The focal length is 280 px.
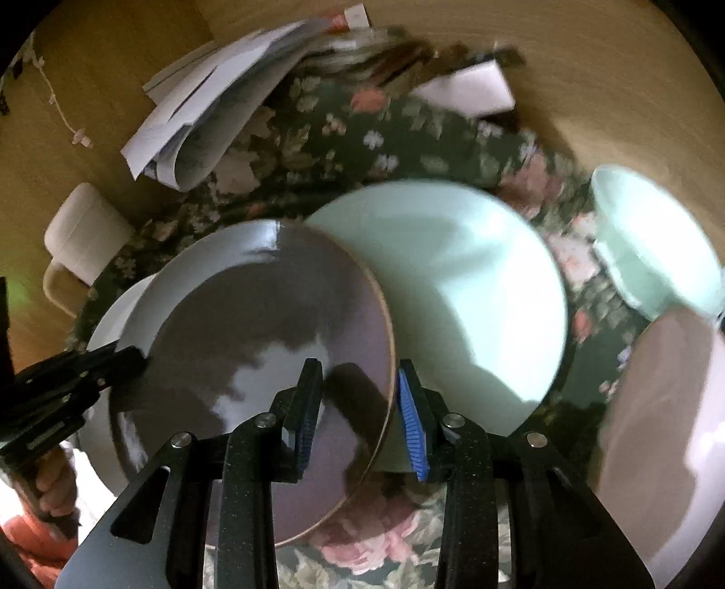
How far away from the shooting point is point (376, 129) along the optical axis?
0.146 m

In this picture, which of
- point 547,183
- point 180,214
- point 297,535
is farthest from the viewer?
point 180,214

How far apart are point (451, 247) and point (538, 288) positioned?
63 mm

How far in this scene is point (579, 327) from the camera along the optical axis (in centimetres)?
12.8

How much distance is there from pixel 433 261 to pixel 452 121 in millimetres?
91

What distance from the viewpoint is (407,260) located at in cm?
17.9

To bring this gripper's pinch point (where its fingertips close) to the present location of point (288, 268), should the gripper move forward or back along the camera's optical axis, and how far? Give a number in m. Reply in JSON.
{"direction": "forward", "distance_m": 0.030}

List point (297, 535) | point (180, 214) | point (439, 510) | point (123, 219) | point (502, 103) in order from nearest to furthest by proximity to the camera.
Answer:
point (297, 535), point (439, 510), point (502, 103), point (123, 219), point (180, 214)

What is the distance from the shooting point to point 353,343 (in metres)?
0.127

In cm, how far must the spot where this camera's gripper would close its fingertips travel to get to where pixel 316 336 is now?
3.0

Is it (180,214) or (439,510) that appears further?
(180,214)

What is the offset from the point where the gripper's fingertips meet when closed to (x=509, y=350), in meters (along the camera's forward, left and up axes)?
(0.002, -0.081, 0.009)

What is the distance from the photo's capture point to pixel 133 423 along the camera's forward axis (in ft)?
0.413

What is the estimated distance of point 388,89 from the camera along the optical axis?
132 millimetres

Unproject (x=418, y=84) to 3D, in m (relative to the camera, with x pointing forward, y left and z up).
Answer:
(0.137, -0.041, 0.138)

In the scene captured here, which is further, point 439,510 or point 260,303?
point 260,303

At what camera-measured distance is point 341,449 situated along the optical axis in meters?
0.100

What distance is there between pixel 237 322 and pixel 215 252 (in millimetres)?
54

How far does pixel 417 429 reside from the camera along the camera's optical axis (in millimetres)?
77

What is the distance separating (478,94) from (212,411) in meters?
0.252

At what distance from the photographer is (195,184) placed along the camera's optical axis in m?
0.132

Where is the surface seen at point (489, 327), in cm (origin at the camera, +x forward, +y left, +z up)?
(14.4, -7.5, -1.6)

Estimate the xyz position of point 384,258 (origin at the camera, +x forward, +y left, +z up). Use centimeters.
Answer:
(18.4, -1.9, 2.7)

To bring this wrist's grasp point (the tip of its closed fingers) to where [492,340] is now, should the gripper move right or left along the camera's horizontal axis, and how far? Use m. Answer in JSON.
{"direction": "right", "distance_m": 0.074}

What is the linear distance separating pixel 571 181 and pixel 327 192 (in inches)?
7.70

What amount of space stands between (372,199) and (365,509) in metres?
0.196

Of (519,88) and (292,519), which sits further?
(519,88)
